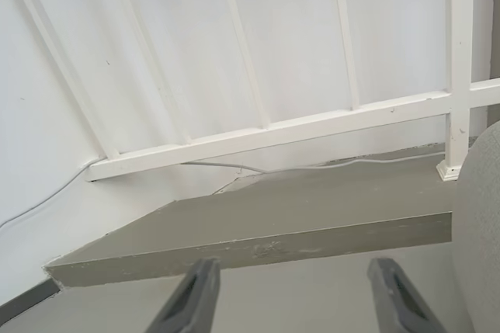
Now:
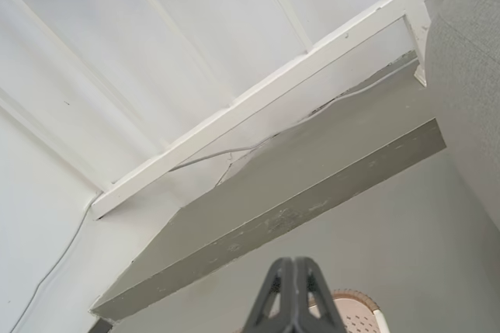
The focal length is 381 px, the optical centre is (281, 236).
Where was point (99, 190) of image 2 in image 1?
[104, 155]
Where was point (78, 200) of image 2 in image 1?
[79, 156]
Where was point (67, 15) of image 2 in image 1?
out of view
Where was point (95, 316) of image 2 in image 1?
[46, 274]
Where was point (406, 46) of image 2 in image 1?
[437, 138]
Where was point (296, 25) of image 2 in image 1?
[352, 83]
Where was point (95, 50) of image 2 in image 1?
[154, 25]
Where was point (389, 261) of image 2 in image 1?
[360, 329]
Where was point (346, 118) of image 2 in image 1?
[362, 180]
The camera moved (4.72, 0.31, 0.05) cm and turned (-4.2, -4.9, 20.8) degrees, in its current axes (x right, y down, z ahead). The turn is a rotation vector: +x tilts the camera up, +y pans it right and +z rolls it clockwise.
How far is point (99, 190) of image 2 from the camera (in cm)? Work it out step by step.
Match in image 1: (104, 155)
Lens distortion: small
Corrected for the turn = (104, 155) rotated by (4.2, 4.9, -20.8) degrees = (118, 191)
Parallax in x = 118 - 99 = 19 px
Pixels from centre = 118 - 281 = -163 px
Depth = (focal length * move right - pixels from centre * move ahead) / parallax = (381 * 4.72 - (-163) * 0.05) / 19 = (1798.32 - (-8.15)) / 19 = 1806.47 / 19 = 95.1 cm
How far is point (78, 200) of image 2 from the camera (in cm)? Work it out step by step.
Match in image 1: (79, 156)
Lens distortion: small
Corrected for the turn = (79, 156) rotated by (4.2, 4.9, -20.8) degrees = (97, 200)
Parallax in x = 97 - 78 = 19 px
Pixels from centre = 97 - 281 = -184 px
Depth = (focal length * move right - pixels from centre * move ahead) / parallax = (381 * 4.72 - (-184) * 0.05) / 19 = (1798.32 - (-9.2)) / 19 = 1807.52 / 19 = 95.1 cm
